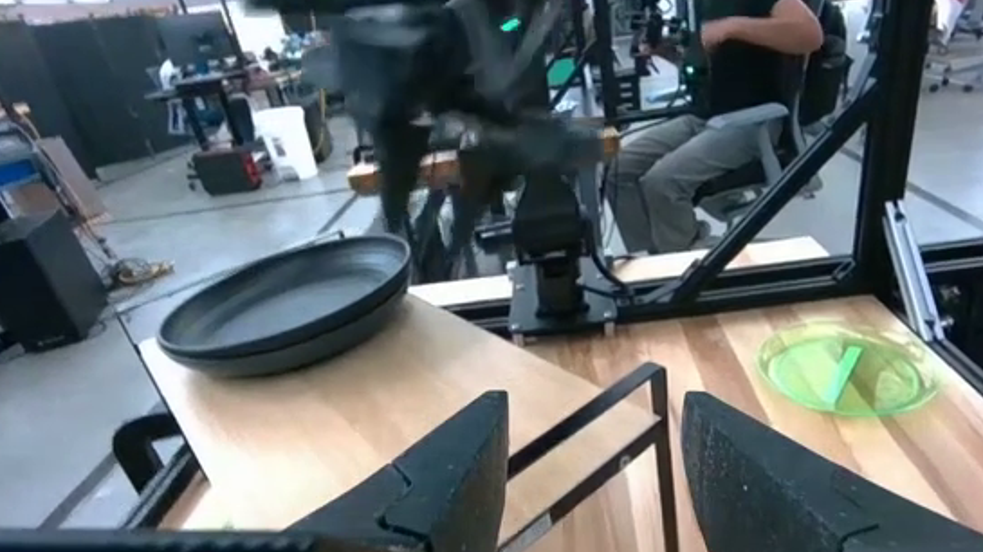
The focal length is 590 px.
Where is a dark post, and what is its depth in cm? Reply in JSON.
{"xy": [900, 44], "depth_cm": 55.6}
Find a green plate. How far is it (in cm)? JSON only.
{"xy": [854, 372], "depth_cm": 56.2}
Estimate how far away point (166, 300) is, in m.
3.10
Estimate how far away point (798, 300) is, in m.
0.69
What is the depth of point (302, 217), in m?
3.94
